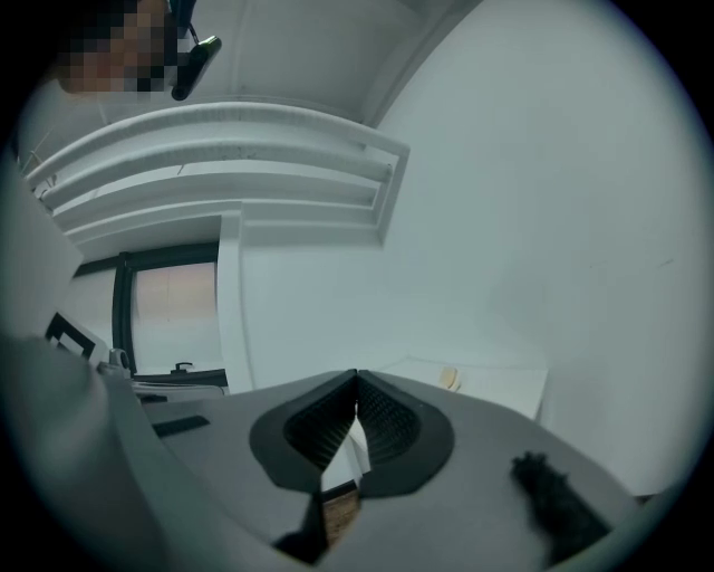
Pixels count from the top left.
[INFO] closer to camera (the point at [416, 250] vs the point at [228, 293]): The point at [228, 293].
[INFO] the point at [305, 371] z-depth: 794 mm.
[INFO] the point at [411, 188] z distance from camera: 907 mm.
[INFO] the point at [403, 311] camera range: 1080 mm.
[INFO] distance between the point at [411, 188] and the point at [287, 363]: 1197 mm.
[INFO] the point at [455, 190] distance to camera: 663 mm.
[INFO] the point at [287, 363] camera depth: 769 mm.
